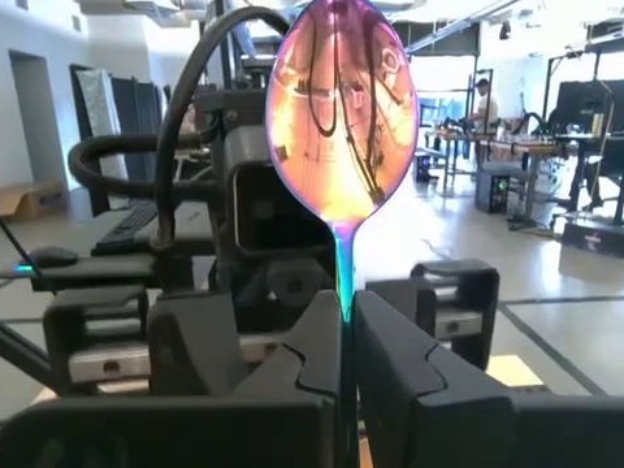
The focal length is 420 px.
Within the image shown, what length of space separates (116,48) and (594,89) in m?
5.456

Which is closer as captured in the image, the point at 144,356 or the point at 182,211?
the point at 144,356

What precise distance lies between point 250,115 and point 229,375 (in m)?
0.134

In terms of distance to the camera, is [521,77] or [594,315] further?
[521,77]

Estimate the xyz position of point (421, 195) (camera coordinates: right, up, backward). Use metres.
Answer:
(1.523, 0.532, -5.850)

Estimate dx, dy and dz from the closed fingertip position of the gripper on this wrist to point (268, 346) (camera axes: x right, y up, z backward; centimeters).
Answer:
(-2.8, -2.6, -6.1)

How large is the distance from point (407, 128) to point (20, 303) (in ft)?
11.527

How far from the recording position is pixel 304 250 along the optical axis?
7.68 inches

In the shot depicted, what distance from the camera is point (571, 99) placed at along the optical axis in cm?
392.1

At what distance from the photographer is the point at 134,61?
18.063 ft

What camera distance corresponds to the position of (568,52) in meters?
4.956

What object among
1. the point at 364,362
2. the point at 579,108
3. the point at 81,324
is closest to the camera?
the point at 364,362

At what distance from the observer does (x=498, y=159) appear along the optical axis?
5.081 m

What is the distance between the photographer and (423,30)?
538.5 centimetres

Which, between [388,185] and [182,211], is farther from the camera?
[182,211]

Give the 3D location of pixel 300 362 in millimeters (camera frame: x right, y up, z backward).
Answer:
(-2, -21, -67)

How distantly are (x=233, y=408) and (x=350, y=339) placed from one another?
0.222 ft

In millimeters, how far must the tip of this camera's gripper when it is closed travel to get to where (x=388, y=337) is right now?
32

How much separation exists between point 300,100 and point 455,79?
5.985 m

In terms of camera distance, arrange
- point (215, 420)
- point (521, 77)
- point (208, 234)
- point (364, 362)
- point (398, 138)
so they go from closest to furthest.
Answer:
1. point (215, 420)
2. point (364, 362)
3. point (398, 138)
4. point (208, 234)
5. point (521, 77)

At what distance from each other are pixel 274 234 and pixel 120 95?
5836mm

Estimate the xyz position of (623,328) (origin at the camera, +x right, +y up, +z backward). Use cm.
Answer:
(182.3, -55.2, -244.0)

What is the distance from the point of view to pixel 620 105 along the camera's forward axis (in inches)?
143.93

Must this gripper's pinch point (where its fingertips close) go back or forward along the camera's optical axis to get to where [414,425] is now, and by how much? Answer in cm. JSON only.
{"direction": "back", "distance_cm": 4.7}

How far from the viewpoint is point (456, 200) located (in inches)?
219.75

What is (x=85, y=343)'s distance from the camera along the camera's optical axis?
0.157 metres

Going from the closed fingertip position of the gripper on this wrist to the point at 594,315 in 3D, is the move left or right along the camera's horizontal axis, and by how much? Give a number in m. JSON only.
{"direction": "right", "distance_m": 1.754}
